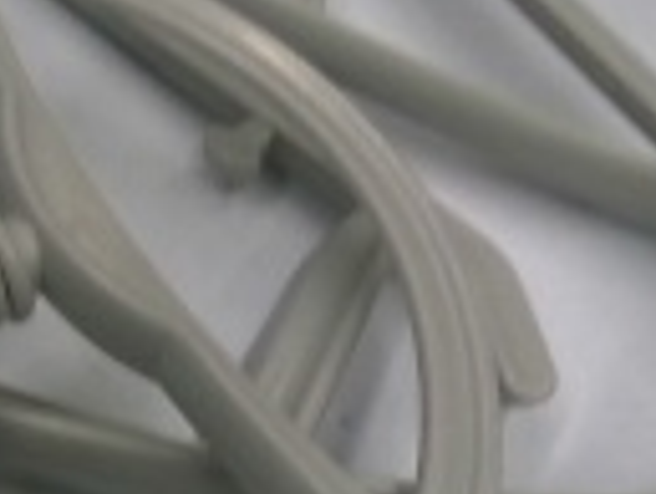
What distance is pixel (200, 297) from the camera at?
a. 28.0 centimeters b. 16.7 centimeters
b
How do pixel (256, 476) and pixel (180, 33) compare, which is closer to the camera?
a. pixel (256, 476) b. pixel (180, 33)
a
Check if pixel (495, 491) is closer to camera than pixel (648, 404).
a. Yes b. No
a
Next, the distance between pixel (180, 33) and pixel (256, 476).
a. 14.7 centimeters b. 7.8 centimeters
b
